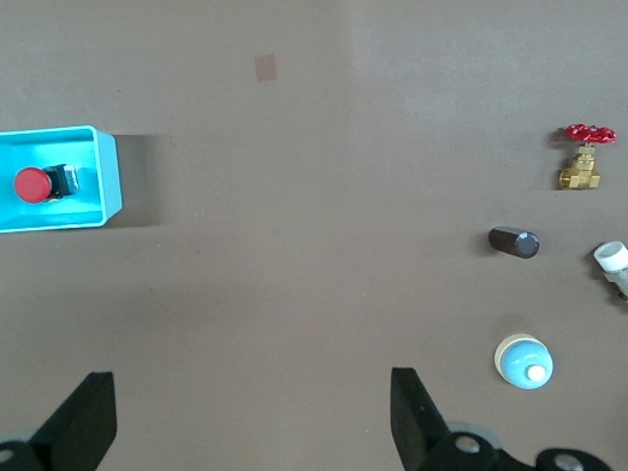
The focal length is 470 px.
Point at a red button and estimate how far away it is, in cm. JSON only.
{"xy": [31, 181], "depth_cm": 48.8}
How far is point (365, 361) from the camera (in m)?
0.59
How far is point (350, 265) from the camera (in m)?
0.58
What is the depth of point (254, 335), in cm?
59.0
